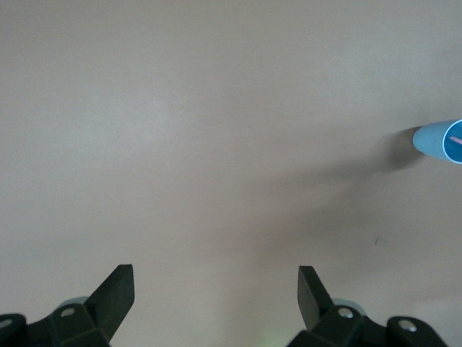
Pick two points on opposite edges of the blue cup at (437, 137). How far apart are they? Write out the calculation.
True size ≈ 6.6 cm
Opposite edges: (437, 123), (437, 157)
Size in the image = 157 − 123 = 34 px
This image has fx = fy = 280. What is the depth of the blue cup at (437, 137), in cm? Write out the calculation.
Depth = focal length × true size ÷ size in the image = 280 × 6.6 ÷ 34 = 54.4 cm
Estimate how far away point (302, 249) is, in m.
0.633
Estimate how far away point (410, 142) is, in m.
0.591
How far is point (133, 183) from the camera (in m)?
0.606
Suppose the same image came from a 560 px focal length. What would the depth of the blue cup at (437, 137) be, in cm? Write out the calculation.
Depth = focal length × true size ÷ size in the image = 560 × 6.6 ÷ 34 = 108.7 cm
